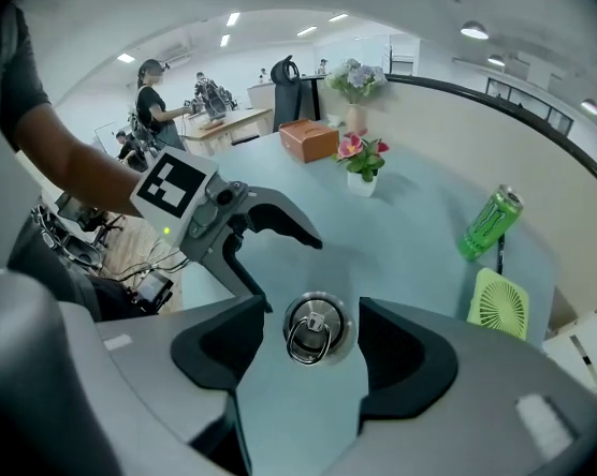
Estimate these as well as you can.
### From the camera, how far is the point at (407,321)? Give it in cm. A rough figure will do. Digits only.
5

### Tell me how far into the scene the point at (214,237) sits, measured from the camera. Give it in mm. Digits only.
164

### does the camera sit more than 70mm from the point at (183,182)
yep

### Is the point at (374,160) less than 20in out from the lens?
yep

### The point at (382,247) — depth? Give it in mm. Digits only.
300

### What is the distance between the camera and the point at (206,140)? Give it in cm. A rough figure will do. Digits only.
118

